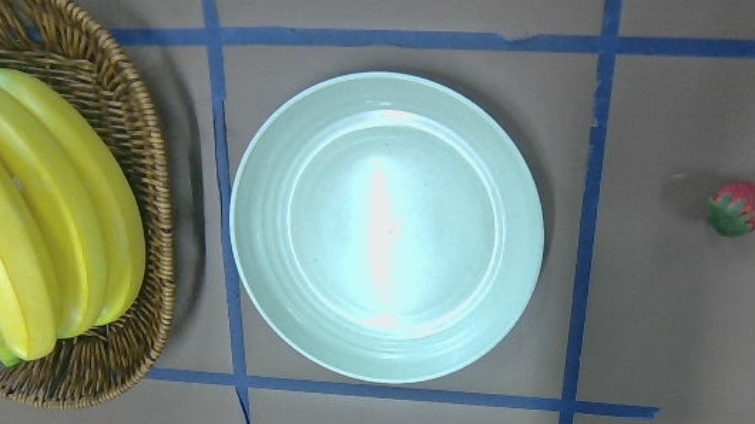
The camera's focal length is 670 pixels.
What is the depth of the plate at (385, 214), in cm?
42.3
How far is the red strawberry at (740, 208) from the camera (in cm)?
39.2
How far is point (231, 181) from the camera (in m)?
0.437
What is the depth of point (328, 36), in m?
0.400
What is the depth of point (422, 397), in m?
0.478
